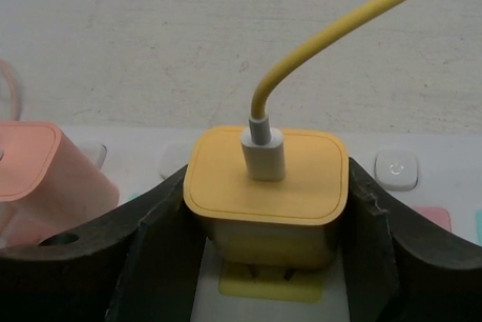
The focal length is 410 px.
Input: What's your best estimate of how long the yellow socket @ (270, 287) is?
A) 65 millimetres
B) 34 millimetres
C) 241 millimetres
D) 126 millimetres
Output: B)
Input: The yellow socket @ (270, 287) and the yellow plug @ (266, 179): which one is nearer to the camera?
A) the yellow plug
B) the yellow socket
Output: A)
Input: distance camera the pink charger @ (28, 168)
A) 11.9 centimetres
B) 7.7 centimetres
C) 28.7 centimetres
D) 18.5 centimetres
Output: A)
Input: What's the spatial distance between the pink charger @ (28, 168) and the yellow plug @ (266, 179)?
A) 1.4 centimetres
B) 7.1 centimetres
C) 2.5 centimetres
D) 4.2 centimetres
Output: B)
